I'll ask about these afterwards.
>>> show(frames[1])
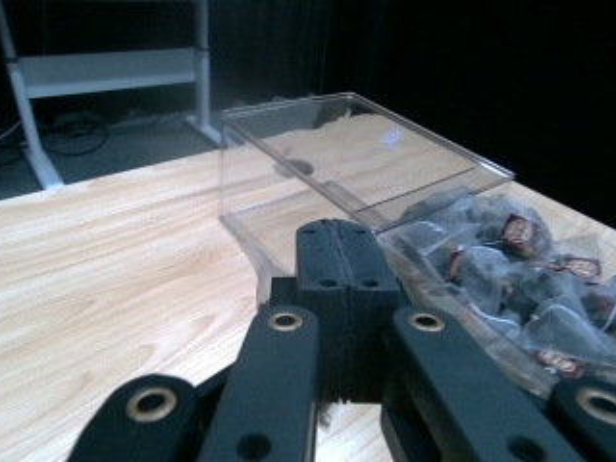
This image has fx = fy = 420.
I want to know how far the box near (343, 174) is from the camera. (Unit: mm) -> 474 mm
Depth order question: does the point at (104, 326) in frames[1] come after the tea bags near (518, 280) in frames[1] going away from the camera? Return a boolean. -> true
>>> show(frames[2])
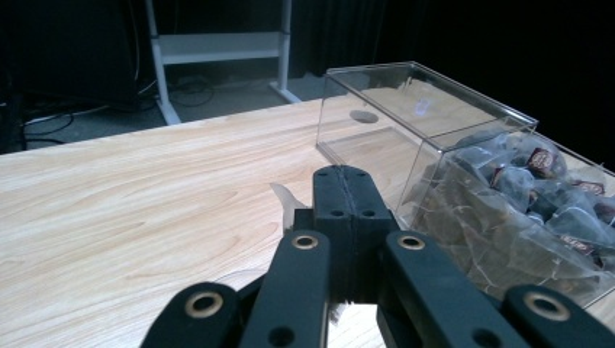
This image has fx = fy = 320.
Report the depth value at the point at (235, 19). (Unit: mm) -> 1837 mm
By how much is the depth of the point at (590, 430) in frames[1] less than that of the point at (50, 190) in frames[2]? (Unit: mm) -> 272 mm
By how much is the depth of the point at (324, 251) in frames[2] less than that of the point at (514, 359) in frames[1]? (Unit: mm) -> 140 mm
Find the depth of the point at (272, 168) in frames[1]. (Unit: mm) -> 311 mm
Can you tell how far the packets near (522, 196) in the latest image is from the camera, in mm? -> 261 mm
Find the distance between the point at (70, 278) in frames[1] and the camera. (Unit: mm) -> 322 mm
